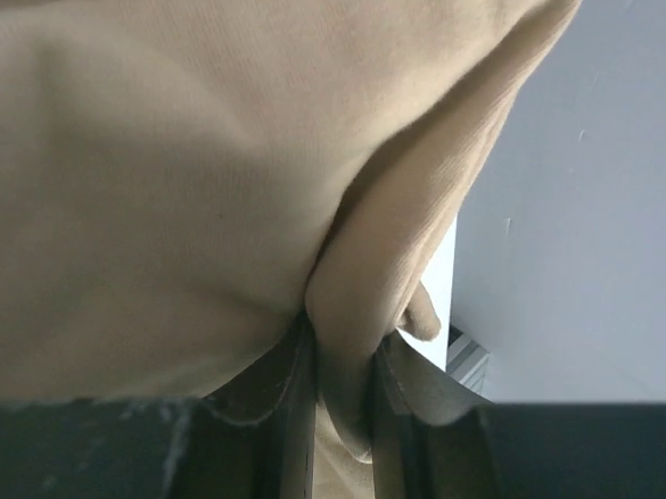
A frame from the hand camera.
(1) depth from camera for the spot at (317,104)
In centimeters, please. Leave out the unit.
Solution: 9.1
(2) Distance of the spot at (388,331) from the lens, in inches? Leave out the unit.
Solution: 4.4
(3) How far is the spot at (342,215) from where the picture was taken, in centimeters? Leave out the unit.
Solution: 11.0
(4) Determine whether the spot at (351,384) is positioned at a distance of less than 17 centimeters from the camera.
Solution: Yes
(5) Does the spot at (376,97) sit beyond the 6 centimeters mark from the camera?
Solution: Yes
